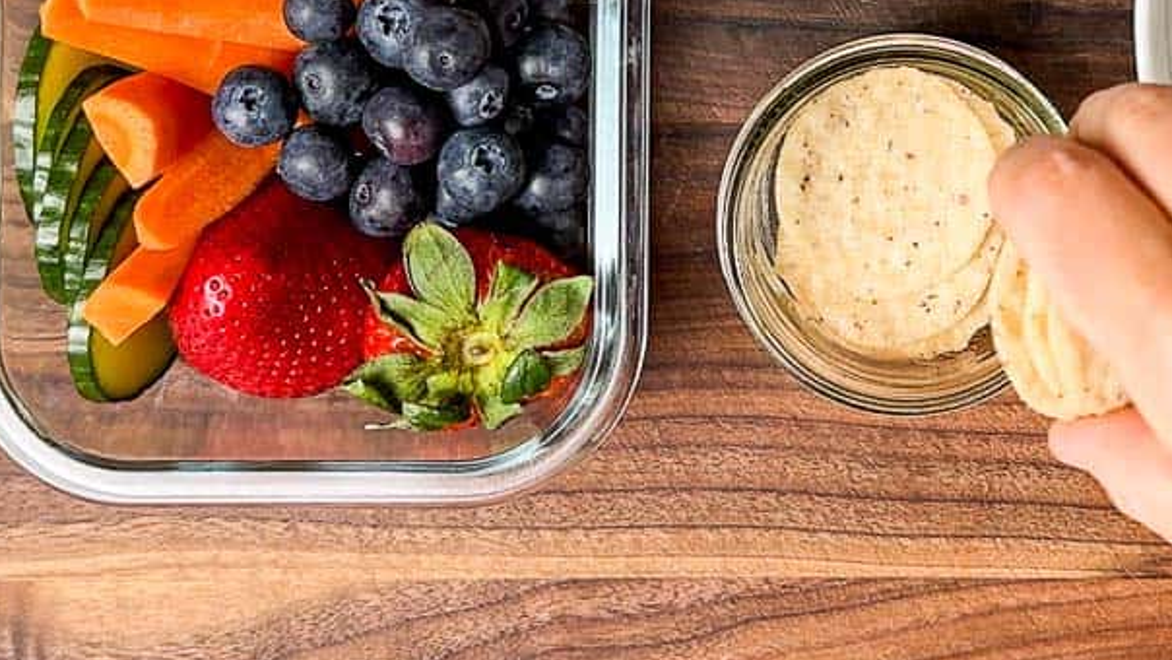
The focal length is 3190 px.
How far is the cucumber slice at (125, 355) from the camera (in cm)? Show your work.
Edges: (110, 214), (158, 381)
Actual size ~ 3.7 cm
Apparent size = sqrt((158 - 110)**2 + (381 - 214)**2) = 174 px
Distance from the camera = focal length * actual size / apparent size = 3190 * 3.7 / 174 = 67.8 cm
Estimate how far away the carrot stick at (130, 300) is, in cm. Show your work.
Edges: (193, 244), (101, 336)
Actual size ~ 2.8 cm
Apparent size = sqrt((193 - 101)**2 + (336 - 244)**2) = 130 px
Distance from the camera = focal length * actual size / apparent size = 3190 * 2.8 / 130 = 68.7 cm
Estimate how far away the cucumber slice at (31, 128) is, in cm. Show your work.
Edges: (91, 55), (27, 211)
Actual size ~ 3.6 cm
Apparent size = sqrt((91 - 27)**2 + (211 - 55)**2) = 169 px
Distance from the camera = focal length * actual size / apparent size = 3190 * 3.6 / 169 = 68.0 cm
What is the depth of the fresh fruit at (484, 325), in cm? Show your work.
Edges: (364, 327), (589, 325)
Actual size ~ 4.8 cm
Apparent size = sqrt((589 - 364)**2 + (327 - 325)**2) = 225 px
Distance from the camera = focal length * actual size / apparent size = 3190 * 4.8 / 225 = 68.1 cm
